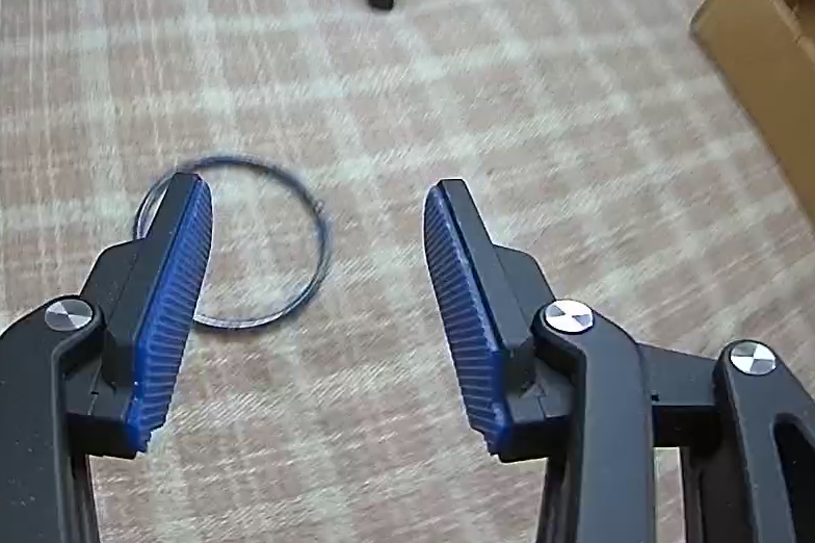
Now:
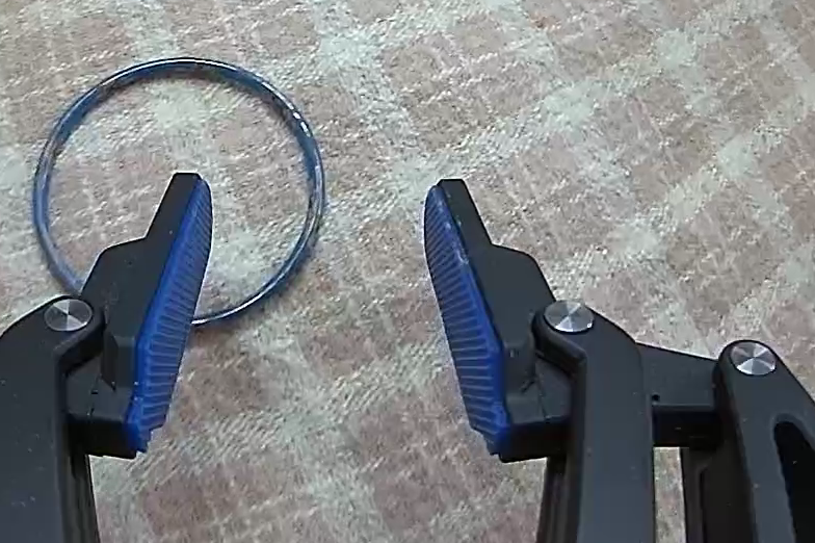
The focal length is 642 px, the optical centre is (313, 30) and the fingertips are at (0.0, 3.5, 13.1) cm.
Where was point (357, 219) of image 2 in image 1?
[347, 278]
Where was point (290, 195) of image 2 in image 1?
[306, 256]
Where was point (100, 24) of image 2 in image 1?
[192, 121]
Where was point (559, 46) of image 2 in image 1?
[499, 189]
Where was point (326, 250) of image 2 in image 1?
[325, 295]
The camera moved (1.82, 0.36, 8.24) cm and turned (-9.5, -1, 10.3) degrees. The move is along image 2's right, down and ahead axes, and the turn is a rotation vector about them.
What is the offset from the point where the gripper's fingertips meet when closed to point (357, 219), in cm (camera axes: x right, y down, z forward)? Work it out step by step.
Same point in image 1: (347, 278)
Lens distortion: too large to triangulate
Estimated depth ≈ 14.5 cm
Right of the camera = (x − centre x) × depth / focal length = (357 − 313) × 14.5 / 642 = 1.0 cm
Down from the camera = (y − centre y) × depth / focal length = (219 − 30) × 14.5 / 642 = 4.3 cm
Offset = (right, down, depth) − fingertips = (1.0, 4.3, 14.5) − (0.0, 3.5, 13.1) = (1.0, 0.8, 1.4) cm
Is that point where the fingertips would close? maybe
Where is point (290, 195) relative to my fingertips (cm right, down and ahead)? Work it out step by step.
Same point in image 1: (306, 256)
Lens distortion: small
Without the rotation = (306, 256) rotated by (9.5, 1, -10.3) degrees = (347, 139)
Shift in x = 347 − 290 = 57 px
Pixels from centre = 347 − 313 = 34 px
Depth = (focal length × move right − pixels from centre × move ahead) / shift = (642 × 1.82 − 34 × 8.24) / 57 = (1168.44 − 280.16) / 57 = 888.28 / 57 = 15.6 cm
Right of the camera = (x − centre x) × depth / focal length = (290 − 313) × 15.6 / 642 = -0.6 cm
Down from the camera = (y − centre y) × depth / focal length = (195 − 30) × 15.6 / 642 = 4.0 cm
Offset = (right, down, depth) − fingertips = (-0.6, 4.0, 15.6) − (0.0, 3.5, 13.1) = (-0.6, 0.5, 2.5) cm
Is that point where the fingertips would close? no
